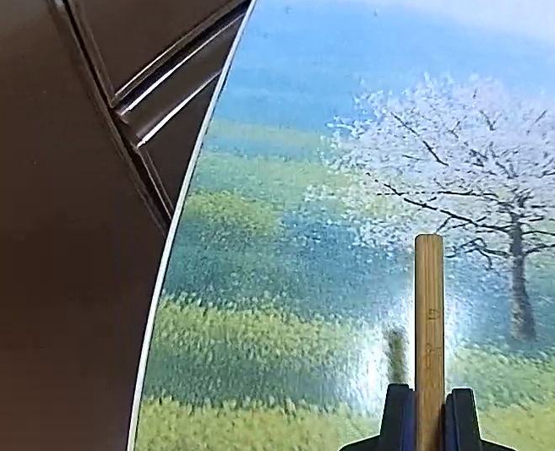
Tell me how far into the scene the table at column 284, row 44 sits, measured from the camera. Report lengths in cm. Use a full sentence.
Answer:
The estimated depth of the table at column 284, row 44 from the camera is 23.4 cm.
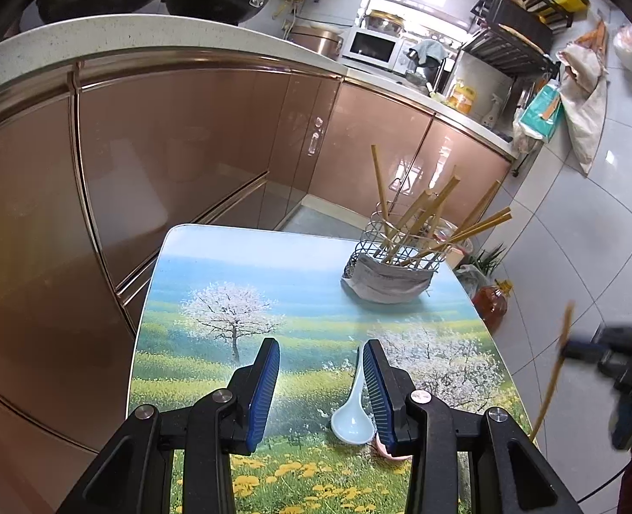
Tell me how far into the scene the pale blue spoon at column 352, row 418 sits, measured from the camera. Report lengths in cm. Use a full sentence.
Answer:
The estimated depth of the pale blue spoon at column 352, row 418 from the camera is 25.0 cm.
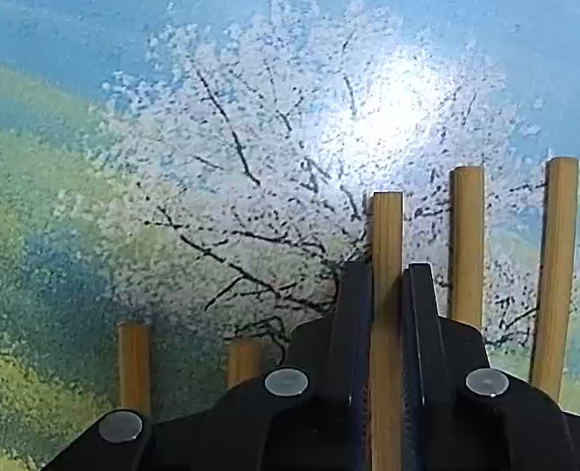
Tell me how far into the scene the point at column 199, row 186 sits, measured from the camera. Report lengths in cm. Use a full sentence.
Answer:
The estimated depth of the point at column 199, row 186 from the camera is 13.4 cm.
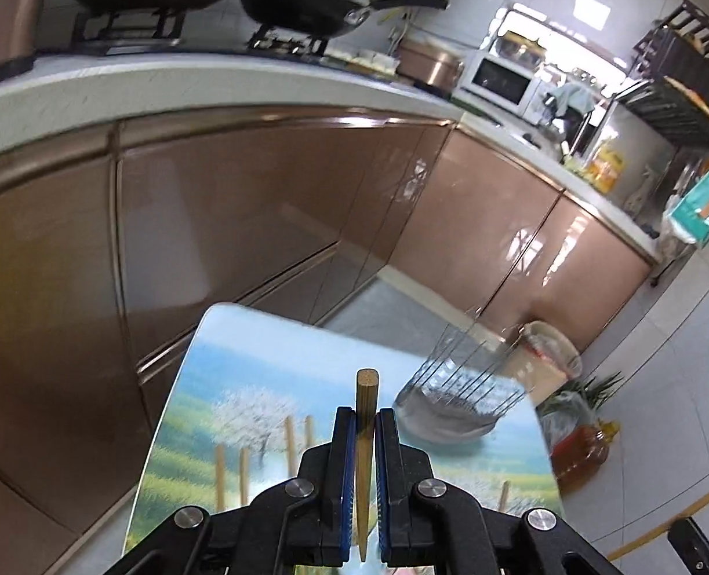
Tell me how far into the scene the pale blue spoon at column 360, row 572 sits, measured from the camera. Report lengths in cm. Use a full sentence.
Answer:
The estimated depth of the pale blue spoon at column 360, row 572 from the camera is 27.0 cm.
